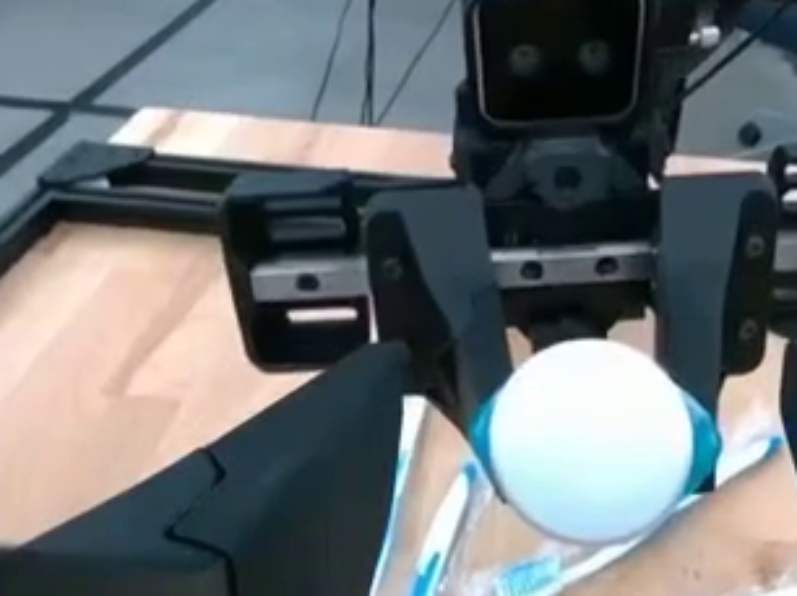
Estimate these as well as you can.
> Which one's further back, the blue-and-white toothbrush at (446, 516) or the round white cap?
the blue-and-white toothbrush
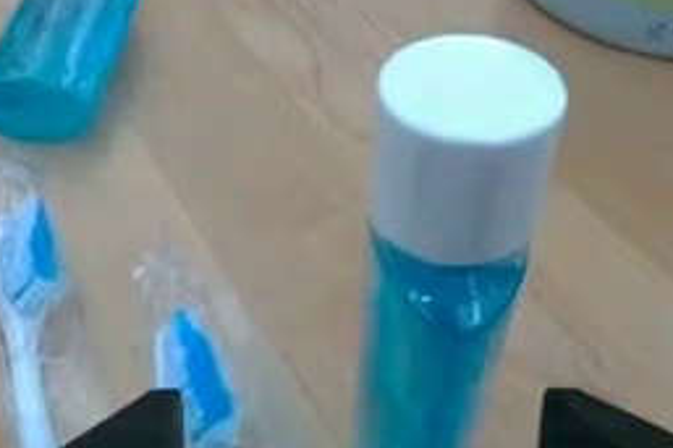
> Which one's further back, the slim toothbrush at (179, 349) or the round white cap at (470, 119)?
the slim toothbrush
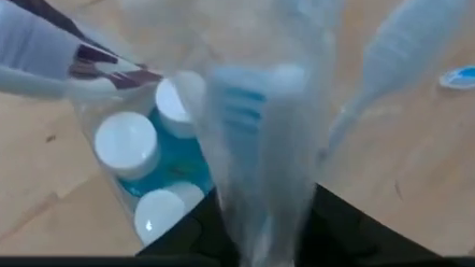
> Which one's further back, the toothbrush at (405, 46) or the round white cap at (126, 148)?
the toothbrush
